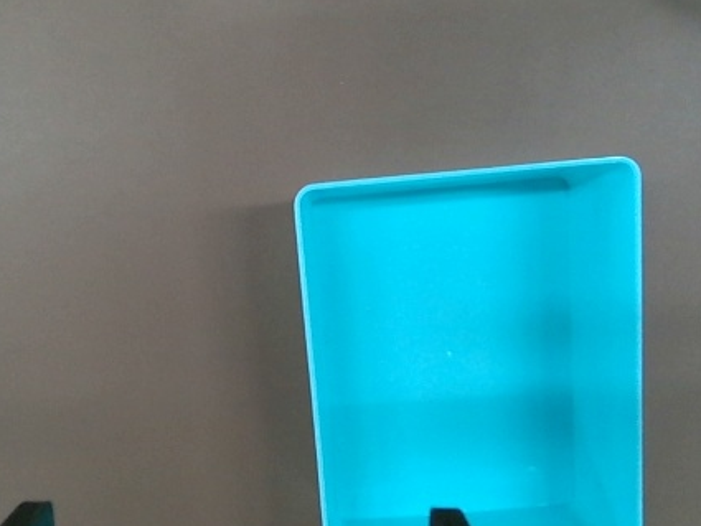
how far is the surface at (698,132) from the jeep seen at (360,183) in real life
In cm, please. I can't spot any jeep.
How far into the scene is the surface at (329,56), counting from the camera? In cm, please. 53.7 centimeters
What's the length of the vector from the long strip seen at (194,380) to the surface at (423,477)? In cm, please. I don't see the long strip anywhere in the frame.
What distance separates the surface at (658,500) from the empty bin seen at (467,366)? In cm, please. 22.0 centimeters
